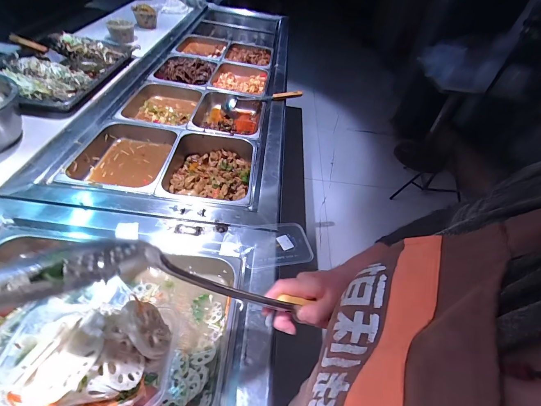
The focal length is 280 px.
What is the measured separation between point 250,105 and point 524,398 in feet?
3.881

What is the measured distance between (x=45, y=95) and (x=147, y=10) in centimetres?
83.0

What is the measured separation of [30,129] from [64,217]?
41.1cm

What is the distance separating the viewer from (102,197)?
704mm

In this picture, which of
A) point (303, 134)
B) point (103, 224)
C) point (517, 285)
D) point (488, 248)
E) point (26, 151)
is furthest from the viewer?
point (303, 134)

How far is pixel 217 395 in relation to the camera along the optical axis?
0.462 metres

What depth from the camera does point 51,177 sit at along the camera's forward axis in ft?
2.418

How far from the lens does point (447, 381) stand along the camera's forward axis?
169 millimetres

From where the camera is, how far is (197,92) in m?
1.187

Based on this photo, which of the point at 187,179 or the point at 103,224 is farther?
the point at 187,179

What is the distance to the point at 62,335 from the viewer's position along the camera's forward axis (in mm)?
291

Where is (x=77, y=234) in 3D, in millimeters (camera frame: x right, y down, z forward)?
(-436, 72, 634)

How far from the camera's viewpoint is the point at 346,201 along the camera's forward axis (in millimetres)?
2016

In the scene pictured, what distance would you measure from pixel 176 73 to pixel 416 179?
1.709 m

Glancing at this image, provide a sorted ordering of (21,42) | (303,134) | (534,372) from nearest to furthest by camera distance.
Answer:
(534,372) < (21,42) < (303,134)

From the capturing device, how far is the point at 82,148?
0.835 meters

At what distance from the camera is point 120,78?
109.4cm

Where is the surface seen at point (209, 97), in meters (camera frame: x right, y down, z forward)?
(-0.255, -0.440, 1.170)

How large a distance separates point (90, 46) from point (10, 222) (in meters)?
0.907

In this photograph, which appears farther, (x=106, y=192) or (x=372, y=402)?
(x=106, y=192)

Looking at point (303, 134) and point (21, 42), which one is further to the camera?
point (303, 134)

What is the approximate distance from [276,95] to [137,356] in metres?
1.060

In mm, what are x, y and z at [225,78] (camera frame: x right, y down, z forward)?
(-218, -605, 1359)
